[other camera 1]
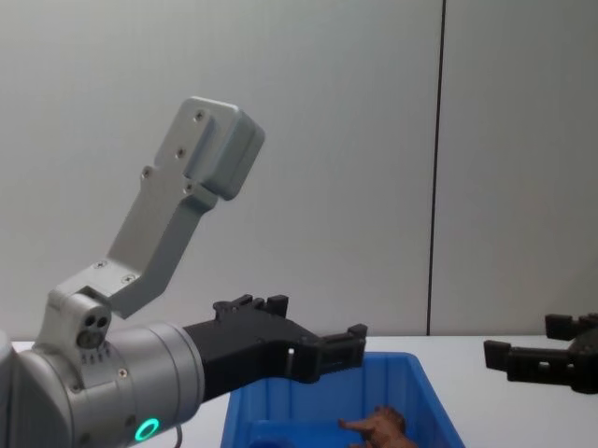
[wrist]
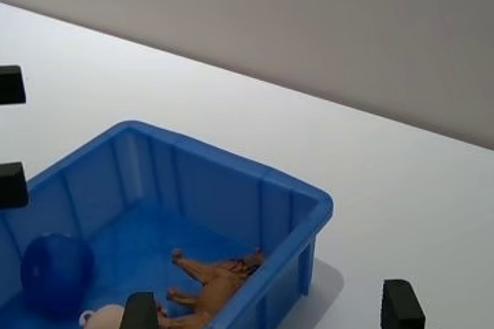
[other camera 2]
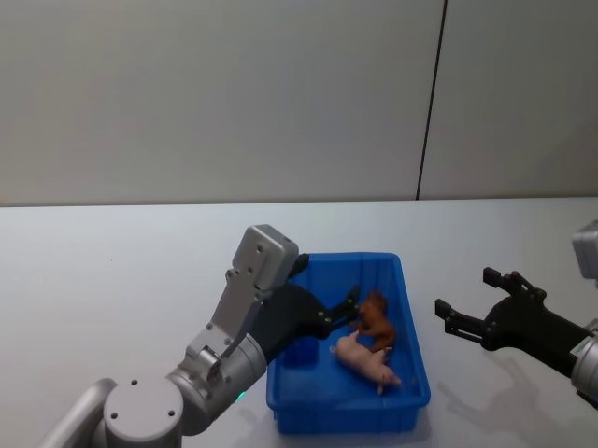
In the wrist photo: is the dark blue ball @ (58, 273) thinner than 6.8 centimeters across Yes
